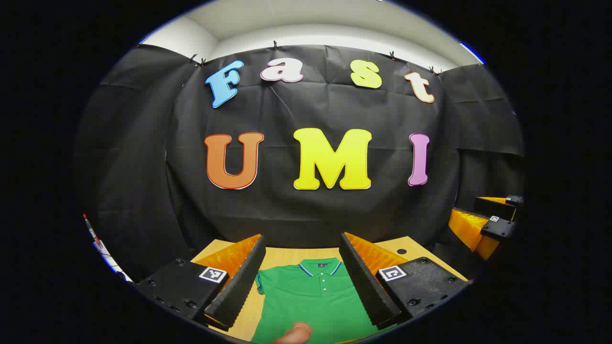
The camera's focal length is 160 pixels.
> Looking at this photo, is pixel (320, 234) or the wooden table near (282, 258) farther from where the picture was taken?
Pixel (320, 234)
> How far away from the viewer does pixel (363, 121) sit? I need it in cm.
62.3 cm
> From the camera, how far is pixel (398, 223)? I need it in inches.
25.2 in
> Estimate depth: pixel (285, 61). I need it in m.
0.606 m
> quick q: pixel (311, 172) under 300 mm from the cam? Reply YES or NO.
NO
